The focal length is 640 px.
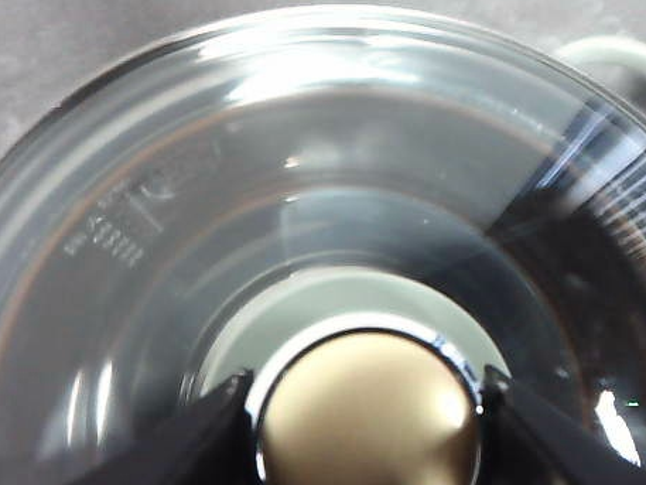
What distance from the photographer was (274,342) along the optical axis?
0.136 m

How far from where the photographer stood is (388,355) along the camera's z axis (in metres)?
0.113

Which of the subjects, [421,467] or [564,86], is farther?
[564,86]

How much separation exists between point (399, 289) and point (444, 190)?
5.3 cm

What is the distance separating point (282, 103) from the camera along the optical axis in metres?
0.168

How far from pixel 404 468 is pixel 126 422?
9.3 cm

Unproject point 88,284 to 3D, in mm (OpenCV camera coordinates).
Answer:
(-60, 11, 169)

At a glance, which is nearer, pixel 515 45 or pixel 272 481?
pixel 272 481

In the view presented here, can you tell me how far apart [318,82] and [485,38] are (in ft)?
0.154

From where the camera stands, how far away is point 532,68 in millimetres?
170

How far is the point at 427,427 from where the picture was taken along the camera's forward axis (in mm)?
109

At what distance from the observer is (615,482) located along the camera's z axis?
0.269ft

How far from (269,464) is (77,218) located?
0.288 feet

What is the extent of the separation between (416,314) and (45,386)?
0.317 ft

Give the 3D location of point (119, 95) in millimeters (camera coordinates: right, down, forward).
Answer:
(-50, -36, 164)

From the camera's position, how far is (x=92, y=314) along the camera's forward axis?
0.170 metres

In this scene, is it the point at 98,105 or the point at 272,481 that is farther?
the point at 98,105

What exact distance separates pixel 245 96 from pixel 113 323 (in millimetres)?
68

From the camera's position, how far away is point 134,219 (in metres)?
0.169

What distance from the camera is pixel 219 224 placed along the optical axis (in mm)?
176

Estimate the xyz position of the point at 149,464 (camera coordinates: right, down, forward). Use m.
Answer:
(-0.025, 0.031, 0.092)
